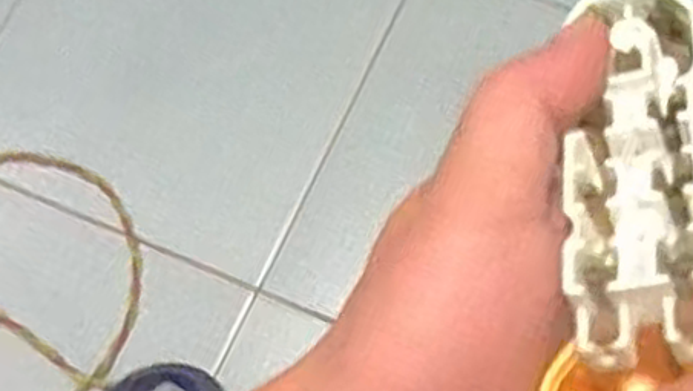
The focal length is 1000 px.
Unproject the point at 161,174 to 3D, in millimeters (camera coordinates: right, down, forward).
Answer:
(-189, -23, 1072)

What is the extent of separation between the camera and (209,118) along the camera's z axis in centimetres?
107.2

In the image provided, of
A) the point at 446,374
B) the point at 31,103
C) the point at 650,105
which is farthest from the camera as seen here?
the point at 31,103

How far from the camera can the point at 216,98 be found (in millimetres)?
1061

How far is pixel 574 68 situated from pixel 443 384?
7.8 centimetres

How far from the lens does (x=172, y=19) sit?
40.60 inches

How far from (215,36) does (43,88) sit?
0.17 m

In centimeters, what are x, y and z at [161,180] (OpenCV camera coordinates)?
(-18.9, -1.6, 107.4)

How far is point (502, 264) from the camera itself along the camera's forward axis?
0.653 feet

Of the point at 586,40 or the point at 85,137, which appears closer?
the point at 586,40

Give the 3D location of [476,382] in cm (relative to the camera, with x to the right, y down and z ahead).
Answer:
(2.6, 3.8, 20.0)

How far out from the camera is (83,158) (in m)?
1.03

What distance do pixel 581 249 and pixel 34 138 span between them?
2.863 feet

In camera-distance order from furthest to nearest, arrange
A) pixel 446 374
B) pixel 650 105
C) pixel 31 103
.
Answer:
1. pixel 31 103
2. pixel 650 105
3. pixel 446 374

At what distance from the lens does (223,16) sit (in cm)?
104.2

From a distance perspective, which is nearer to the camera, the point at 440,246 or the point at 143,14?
the point at 440,246

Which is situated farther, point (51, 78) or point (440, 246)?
point (51, 78)

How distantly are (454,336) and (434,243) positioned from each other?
0.067 feet

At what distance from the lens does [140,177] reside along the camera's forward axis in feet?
3.49

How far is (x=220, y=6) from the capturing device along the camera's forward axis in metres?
1.04

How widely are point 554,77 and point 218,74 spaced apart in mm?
866

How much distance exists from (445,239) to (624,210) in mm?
41

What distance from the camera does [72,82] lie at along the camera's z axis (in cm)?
101.2
